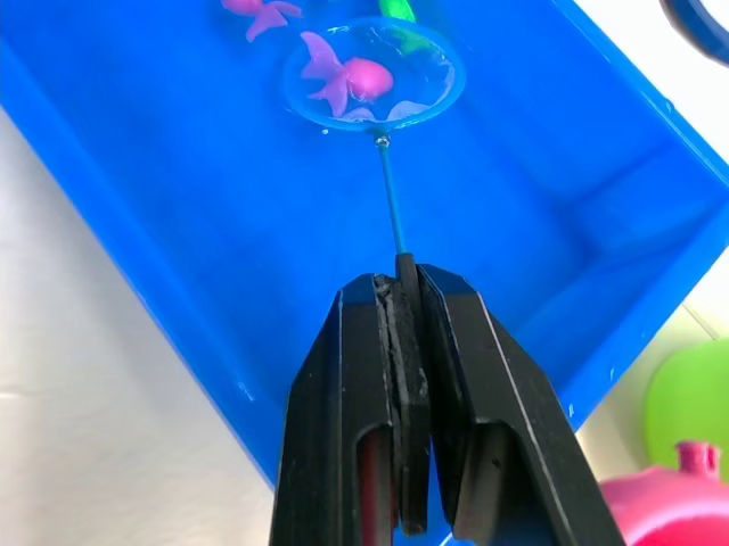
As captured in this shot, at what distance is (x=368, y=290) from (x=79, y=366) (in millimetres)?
136

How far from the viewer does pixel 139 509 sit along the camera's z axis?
5.98 inches

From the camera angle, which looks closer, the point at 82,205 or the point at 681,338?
the point at 82,205

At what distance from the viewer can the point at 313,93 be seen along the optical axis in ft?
0.608

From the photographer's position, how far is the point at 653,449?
20.4 cm

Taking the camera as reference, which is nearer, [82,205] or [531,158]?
[82,205]

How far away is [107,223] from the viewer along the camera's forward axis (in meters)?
0.110

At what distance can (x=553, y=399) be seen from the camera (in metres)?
0.061

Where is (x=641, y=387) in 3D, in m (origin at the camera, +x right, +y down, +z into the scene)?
(0.140, 0.060, 0.224)

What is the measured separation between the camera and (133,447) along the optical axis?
15.7 centimetres

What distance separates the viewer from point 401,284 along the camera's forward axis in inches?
3.50

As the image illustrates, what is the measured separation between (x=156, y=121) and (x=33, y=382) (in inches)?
4.37

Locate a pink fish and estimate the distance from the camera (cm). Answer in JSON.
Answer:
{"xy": [355, 80], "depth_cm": 18.3}

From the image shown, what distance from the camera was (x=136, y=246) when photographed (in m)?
0.110

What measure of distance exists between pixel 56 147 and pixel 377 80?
0.119 metres

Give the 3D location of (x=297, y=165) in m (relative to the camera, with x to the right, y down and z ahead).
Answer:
(-0.029, -0.045, 0.197)

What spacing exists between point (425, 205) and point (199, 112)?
10.7 centimetres

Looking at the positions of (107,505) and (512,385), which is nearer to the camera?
(512,385)
